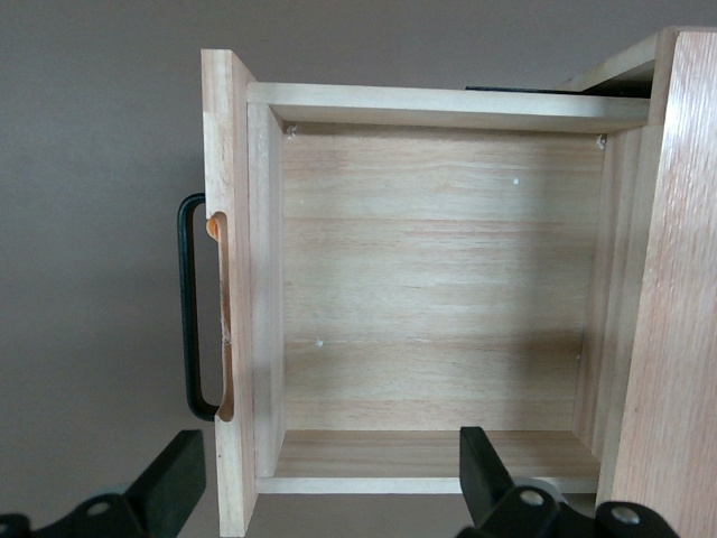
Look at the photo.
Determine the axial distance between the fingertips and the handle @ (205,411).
To be level with the handle, the gripper must still advance 0.149 m.
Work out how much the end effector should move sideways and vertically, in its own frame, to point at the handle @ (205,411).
In the gripper frame, pointing the fingers straight at the handle @ (205,411) calls for a shift of 0.104 m left and 0.075 m down.
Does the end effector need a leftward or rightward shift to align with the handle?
For alignment with the handle, the direction of travel is left.
